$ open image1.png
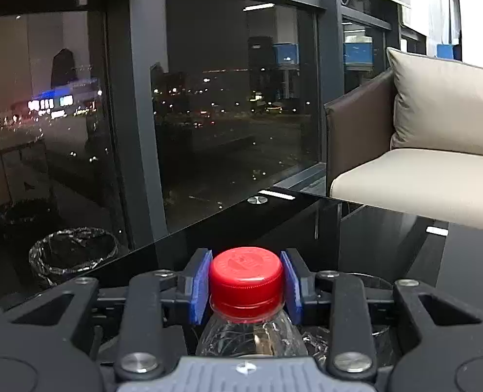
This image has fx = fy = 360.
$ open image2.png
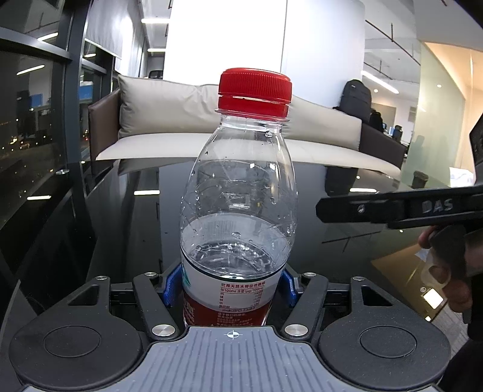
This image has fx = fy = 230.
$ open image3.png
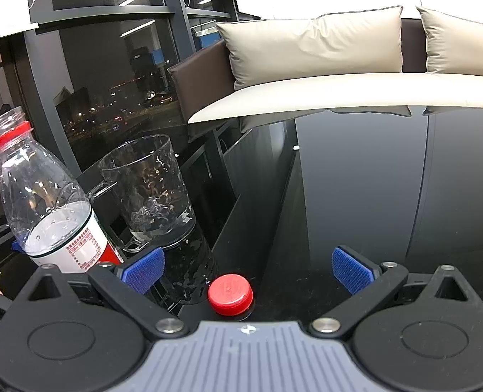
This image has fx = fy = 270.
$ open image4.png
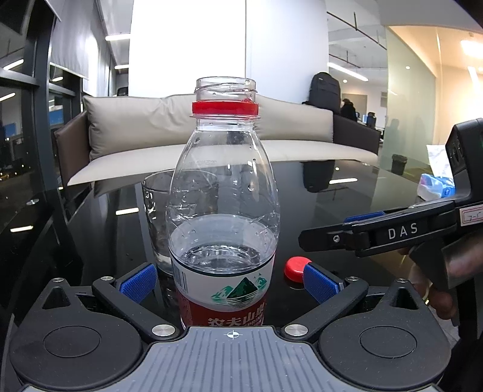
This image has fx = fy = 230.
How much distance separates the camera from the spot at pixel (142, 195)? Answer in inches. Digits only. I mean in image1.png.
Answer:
49.8
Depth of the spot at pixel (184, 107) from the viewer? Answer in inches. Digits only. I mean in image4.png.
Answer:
47.9
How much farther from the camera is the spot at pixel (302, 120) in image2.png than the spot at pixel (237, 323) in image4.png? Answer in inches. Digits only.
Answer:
49.3
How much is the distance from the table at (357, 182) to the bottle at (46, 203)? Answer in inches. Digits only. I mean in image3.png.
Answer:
12.2
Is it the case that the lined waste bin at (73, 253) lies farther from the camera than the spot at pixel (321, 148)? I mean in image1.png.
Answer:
Nope.
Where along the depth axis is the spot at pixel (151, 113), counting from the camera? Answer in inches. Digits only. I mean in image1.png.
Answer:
46.7
